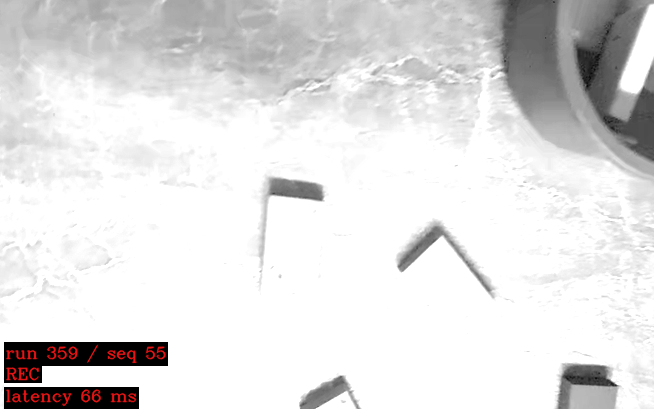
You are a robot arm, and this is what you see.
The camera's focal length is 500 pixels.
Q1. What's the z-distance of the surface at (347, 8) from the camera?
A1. The estimated depth of the surface at (347, 8) from the camera is 21.8 cm.

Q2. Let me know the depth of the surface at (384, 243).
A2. The range from the camera to the surface at (384, 243) is 22.7 cm.

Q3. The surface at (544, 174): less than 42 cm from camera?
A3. Yes

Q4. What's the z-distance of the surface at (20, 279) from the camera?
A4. The surface at (20, 279) appears at a camera distance of 21.6 cm.

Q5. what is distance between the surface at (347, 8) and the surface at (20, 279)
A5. The actual distance between the surface at (347, 8) and the surface at (20, 279) is close to 17.6 cm.

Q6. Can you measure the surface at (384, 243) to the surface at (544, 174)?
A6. The actual distance between the surface at (384, 243) and the surface at (544, 174) is close to 8.1 cm.

